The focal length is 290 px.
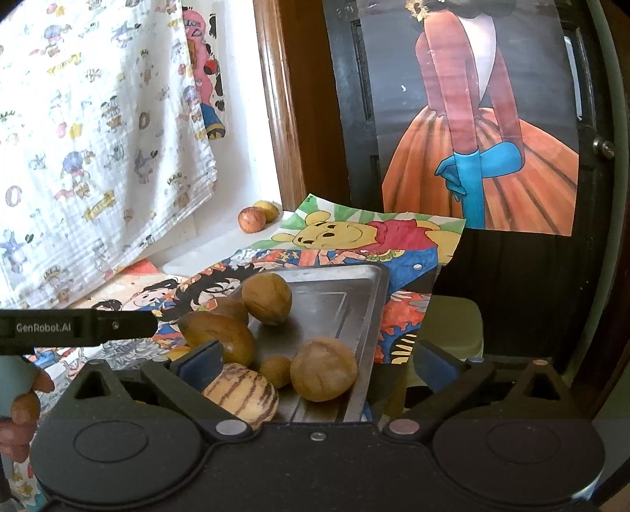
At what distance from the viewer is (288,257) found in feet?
1.536

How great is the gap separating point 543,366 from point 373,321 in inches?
7.77

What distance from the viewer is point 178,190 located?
1.715ft

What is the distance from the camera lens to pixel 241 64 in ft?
1.954

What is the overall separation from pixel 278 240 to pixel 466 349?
475mm

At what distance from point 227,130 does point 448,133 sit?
1.846 ft

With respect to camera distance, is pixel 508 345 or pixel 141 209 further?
pixel 508 345

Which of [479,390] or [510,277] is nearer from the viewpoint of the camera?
[479,390]

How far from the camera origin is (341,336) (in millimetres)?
274

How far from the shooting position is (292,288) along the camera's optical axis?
14.98 inches

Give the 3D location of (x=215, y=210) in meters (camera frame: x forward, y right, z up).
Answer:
(0.644, -0.238, 0.141)

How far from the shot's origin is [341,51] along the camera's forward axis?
666 mm

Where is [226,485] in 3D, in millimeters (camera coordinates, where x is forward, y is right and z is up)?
(39, -16, -37)

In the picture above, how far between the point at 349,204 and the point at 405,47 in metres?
0.507

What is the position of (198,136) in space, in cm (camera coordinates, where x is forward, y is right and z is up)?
(54.0, -25.4, 28.4)

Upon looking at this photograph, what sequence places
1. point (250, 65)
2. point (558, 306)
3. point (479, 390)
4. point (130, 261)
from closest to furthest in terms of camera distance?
1. point (479, 390)
2. point (130, 261)
3. point (250, 65)
4. point (558, 306)

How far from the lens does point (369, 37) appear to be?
61.6cm

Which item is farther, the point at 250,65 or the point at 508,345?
the point at 508,345

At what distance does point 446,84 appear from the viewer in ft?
1.975

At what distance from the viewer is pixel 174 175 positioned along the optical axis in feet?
1.665

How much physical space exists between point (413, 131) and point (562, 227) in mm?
512

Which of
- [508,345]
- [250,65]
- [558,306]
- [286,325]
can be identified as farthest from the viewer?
[508,345]

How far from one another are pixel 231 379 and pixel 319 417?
0.223 ft
